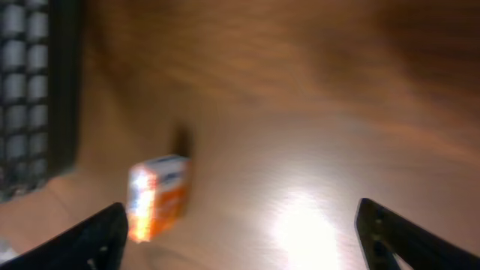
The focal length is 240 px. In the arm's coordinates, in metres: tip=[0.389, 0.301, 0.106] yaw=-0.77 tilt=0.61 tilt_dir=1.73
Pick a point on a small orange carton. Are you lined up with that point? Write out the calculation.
Small orange carton: at (157, 184)
Going straight down, the gripper lands at: (309, 168)
Error right in the picture: about -0.123 m
Error up in the picture: about -0.021 m
Picture right, in the arm's axes = (cos(yaw), sin(yaw)) = (cos(-0.77), sin(-0.77)) = (0.718, -0.696)
Picture up, in the arm's axes = (-sin(yaw), cos(yaw)) = (0.696, 0.718)
Move = error right * picture right + error up * picture up = -0.123 * (0.718, -0.696) + (-0.021) * (0.696, 0.718) = (-0.103, 0.071) m
New position = tip + move = (0.389, 0.301) + (-0.103, 0.071) = (0.286, 0.372) m
Distance to move = sqrt((-0.103)^2 + 0.071^2) = 0.125 m
Lined up (within 0.02 m)? 0.125 >= 0.02, so no
